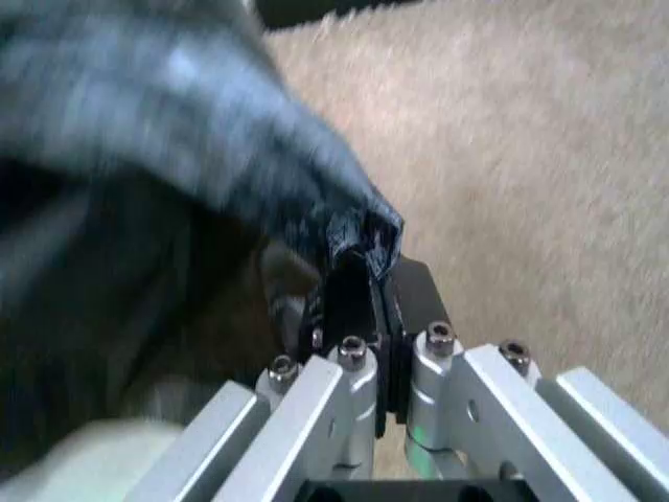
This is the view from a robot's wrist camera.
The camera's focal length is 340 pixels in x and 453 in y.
Ranking the point at (560,124) and the bag at (361,230) by depth, the farther comes out as the point at (560,124).
The Euclidean distance from the bag at (361,230) to the point at (299,54) measures 45 centimeters.
As far as I can tell, the point at (522,243) is 35 centimeters from the camera.
